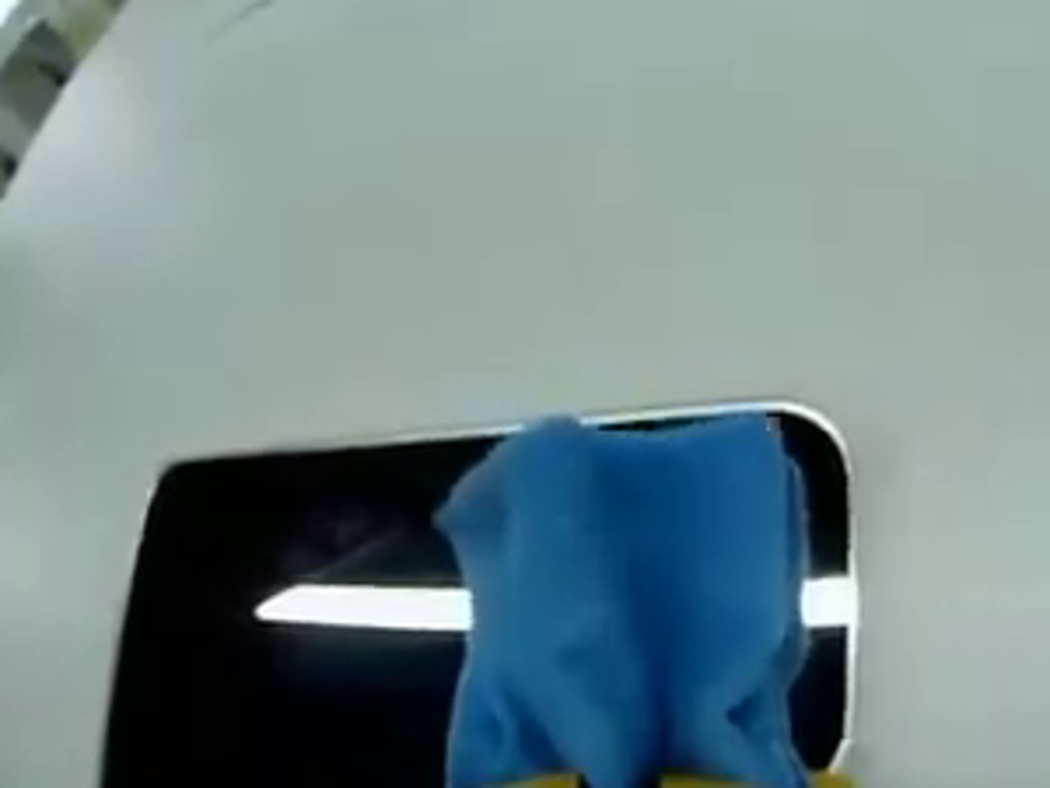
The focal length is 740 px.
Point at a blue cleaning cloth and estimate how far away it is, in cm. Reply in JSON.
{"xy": [631, 562], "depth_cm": 11.7}
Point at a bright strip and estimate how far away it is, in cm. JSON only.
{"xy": [313, 604], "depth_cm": 18.5}
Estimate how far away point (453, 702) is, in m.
0.157
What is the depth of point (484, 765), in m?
0.119
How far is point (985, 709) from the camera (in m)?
0.116
